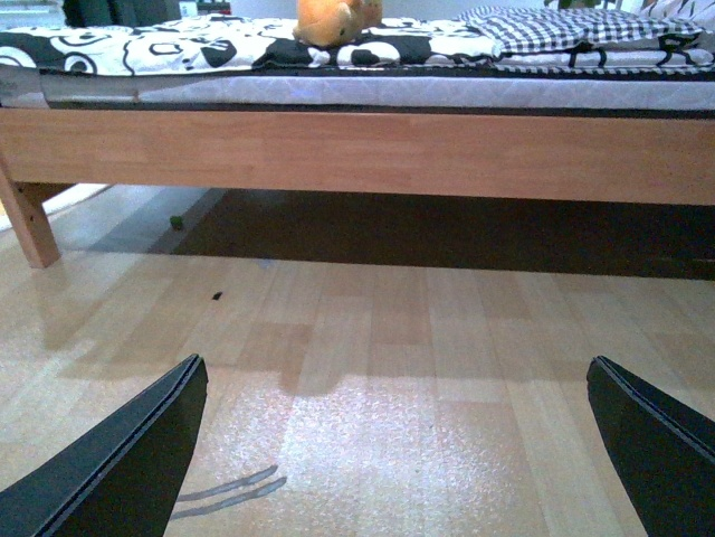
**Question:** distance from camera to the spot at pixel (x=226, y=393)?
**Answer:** The camera is 81.7 centimeters from the spot at pixel (x=226, y=393).

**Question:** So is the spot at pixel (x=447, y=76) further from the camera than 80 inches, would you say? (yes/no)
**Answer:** no

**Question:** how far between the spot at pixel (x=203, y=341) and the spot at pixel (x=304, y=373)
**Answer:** They're about 23.3 centimeters apart.

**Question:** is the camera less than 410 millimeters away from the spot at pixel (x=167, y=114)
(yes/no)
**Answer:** no

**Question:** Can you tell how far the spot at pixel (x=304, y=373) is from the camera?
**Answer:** 88.2 centimeters from the camera.

